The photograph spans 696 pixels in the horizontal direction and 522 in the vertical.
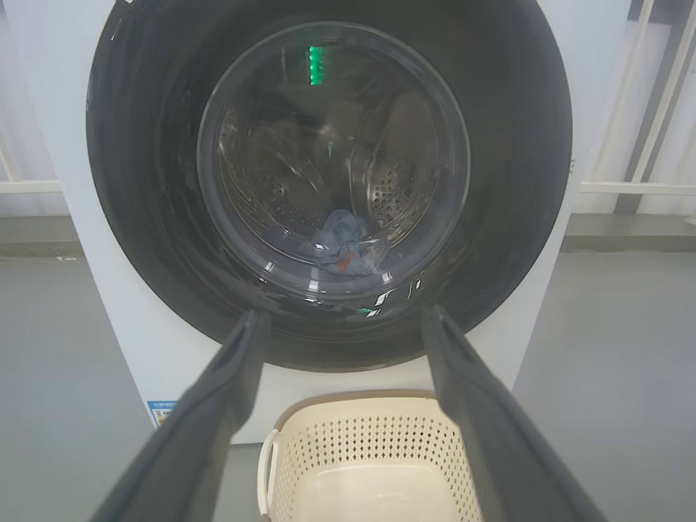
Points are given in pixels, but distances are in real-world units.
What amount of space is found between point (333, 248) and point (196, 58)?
0.262 m

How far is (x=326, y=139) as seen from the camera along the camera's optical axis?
0.433 m

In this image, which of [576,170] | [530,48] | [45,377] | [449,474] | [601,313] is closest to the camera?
[530,48]

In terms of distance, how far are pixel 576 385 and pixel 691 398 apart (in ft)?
0.861

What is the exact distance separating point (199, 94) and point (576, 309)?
1.139 meters

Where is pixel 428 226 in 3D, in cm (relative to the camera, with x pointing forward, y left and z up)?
(45.2, -10.2, 4.3)

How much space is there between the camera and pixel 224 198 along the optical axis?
435 mm

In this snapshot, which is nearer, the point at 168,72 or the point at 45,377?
the point at 168,72

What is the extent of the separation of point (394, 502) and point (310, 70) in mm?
608

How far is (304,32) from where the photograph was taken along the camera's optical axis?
0.346 meters

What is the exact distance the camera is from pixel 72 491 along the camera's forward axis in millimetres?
527

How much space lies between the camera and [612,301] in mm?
1067

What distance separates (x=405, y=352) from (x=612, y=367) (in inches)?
27.08

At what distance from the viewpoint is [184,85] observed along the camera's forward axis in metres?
0.354

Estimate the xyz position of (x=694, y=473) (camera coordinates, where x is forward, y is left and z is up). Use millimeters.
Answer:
(581, -628, -385)

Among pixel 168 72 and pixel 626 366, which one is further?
pixel 626 366

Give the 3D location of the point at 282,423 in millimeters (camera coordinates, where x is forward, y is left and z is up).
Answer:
(508, 96, -238)

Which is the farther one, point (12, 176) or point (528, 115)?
point (12, 176)

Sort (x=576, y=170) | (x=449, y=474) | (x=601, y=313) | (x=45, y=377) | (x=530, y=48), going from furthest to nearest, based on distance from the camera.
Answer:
1. (x=601, y=313)
2. (x=45, y=377)
3. (x=449, y=474)
4. (x=576, y=170)
5. (x=530, y=48)

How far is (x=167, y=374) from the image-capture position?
565 millimetres

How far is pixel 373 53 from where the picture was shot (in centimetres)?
35.7

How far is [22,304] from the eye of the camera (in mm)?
926

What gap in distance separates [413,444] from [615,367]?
0.603m
